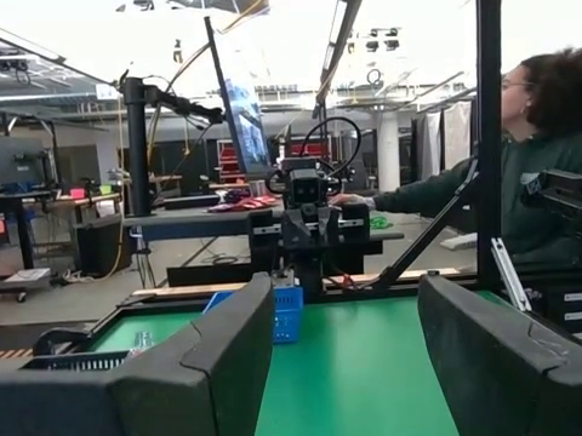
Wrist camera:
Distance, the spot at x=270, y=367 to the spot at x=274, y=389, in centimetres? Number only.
5.5
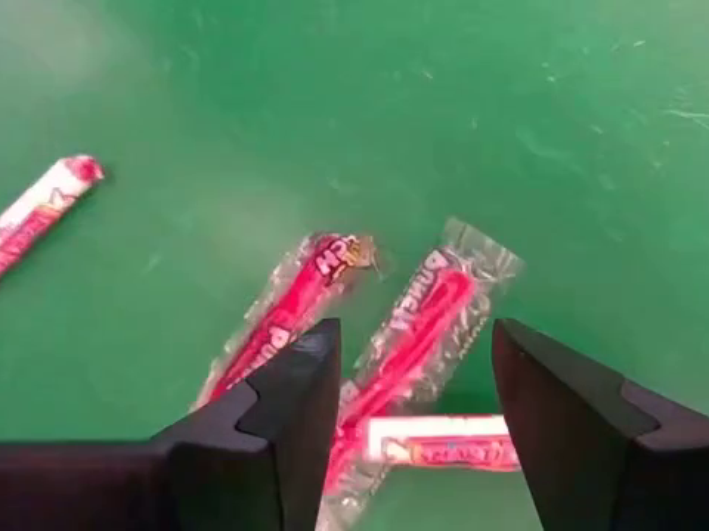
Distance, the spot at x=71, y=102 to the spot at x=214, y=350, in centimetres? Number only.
10.8
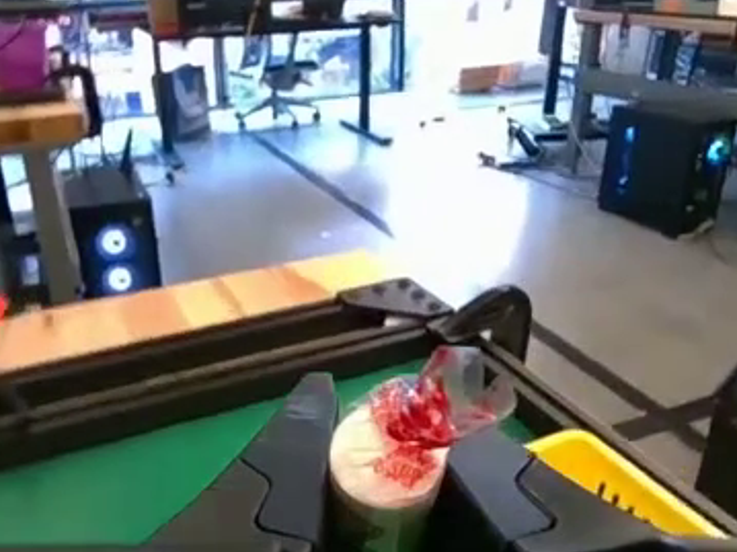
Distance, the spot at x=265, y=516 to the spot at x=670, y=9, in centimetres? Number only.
367.0
